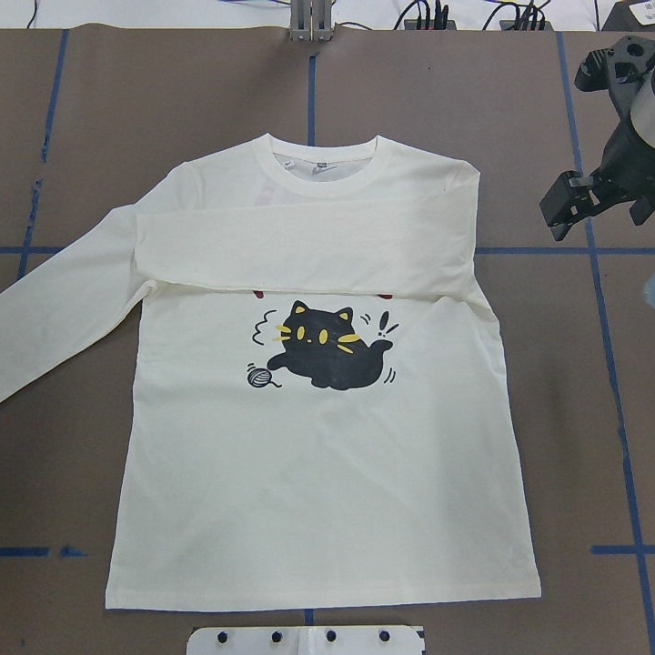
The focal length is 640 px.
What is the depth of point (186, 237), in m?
0.90
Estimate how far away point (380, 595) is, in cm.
73.6
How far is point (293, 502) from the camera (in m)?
0.77
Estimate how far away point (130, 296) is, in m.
0.85
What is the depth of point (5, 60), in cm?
101.7
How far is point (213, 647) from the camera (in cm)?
70.7
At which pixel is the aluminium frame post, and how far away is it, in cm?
(310, 21), 99.3 cm
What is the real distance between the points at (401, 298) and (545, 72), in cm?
47.1
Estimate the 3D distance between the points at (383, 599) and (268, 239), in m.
0.49
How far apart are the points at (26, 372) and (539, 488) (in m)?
0.67
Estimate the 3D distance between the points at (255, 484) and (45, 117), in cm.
64.9
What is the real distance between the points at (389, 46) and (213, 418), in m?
0.66
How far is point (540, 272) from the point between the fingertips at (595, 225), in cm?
20.2
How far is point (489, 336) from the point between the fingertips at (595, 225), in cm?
21.4
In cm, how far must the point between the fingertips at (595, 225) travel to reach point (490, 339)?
21.6
